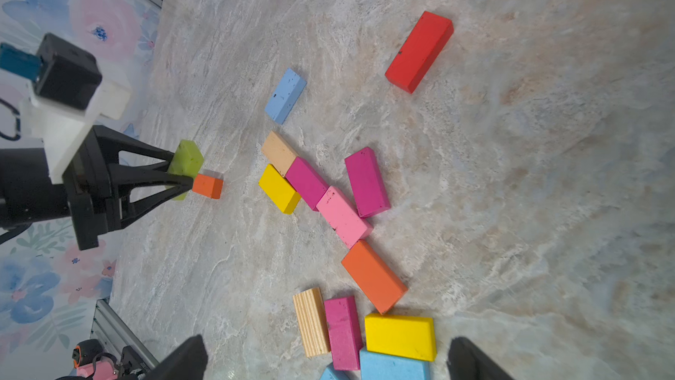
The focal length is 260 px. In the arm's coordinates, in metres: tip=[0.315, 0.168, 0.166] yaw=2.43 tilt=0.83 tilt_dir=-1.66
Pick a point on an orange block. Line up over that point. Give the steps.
Orange block: pixel (382, 287)
Spot straight below the gripper: (429, 296)
Gap right in the image ≈ -0.038 m
Gap up in the image ≈ 0.007 m
Image right, in the arm's axes = (cos(yaw), sin(yaw)) = (cos(2.43), sin(2.43)) = (-0.757, 0.653)
Image up, in the arm's axes = (-sin(yaw), cos(yaw)) = (-0.653, -0.757)
Move = gap right × image right + gap up × image up = -0.038 × (-0.757, 0.653) + 0.007 × (-0.653, -0.757) = (0.024, -0.030) m
Goal = tip + move = (0.315, 0.168) + (0.024, -0.030) = (0.339, 0.138) m
Distance to move = √(0.024² + (-0.030)²) = 0.038 m
Lined up already (within 0.02 m)? 0.038 ≥ 0.02, so no
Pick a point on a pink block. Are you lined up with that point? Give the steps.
Pink block: pixel (364, 173)
Spot straight below the gripper: (429, 296)
Gap right in the image ≈ -0.052 m
Gap up in the image ≈ 0.108 m
Image right, in the arm's axes = (cos(yaw), sin(yaw)) = (cos(2.43), sin(2.43)) = (-0.757, 0.653)
Image up, in the arm's axes = (-sin(yaw), cos(yaw)) = (-0.653, -0.757)
Move = gap right × image right + gap up × image up = -0.052 × (-0.757, 0.653) + 0.108 × (-0.653, -0.757) = (-0.031, -0.116) m
Goal = tip + move = (0.315, 0.168) + (-0.031, -0.116) = (0.284, 0.052) m
Distance to move = √((-0.031)² + (-0.116)²) = 0.120 m
Lined up (within 0.02 m)? 0.120 ≥ 0.02, so no
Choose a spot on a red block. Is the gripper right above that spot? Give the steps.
Red block: pixel (430, 34)
Spot straight below the gripper: (429, 296)
Gap right in the image ≈ 0.019 m
Gap up in the image ≈ 0.218 m
Image right, in the arm's axes = (cos(yaw), sin(yaw)) = (cos(2.43), sin(2.43)) = (-0.757, 0.653)
Image up, in the arm's axes = (-sin(yaw), cos(yaw)) = (-0.653, -0.757)
Move = gap right × image right + gap up × image up = 0.019 × (-0.757, 0.653) + 0.218 × (-0.653, -0.757) = (-0.157, -0.153) m
Goal = tip + move = (0.315, 0.168) + (-0.157, -0.153) = (0.158, 0.015) m
Distance to move = √((-0.157)² + (-0.153)²) = 0.219 m
Lined up (within 0.02 m)? 0.219 ≥ 0.02, so no
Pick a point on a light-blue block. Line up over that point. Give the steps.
Light-blue block: pixel (292, 84)
Spot straight below the gripper: (429, 296)
Gap right in the image ≈ -0.147 m
Gap up in the image ≈ 0.231 m
Image right, in the arm's axes = (cos(yaw), sin(yaw)) = (cos(2.43), sin(2.43)) = (-0.757, 0.653)
Image up, in the arm's axes = (-sin(yaw), cos(yaw)) = (-0.653, -0.757)
Move = gap right × image right + gap up × image up = -0.147 × (-0.757, 0.653) + 0.231 × (-0.653, -0.757) = (-0.040, -0.271) m
Goal = tip + move = (0.315, 0.168) + (-0.040, -0.271) = (0.275, -0.103) m
Distance to move = √((-0.040)² + (-0.271)²) = 0.274 m
Lined up already (within 0.02 m)? 0.274 ≥ 0.02, so no
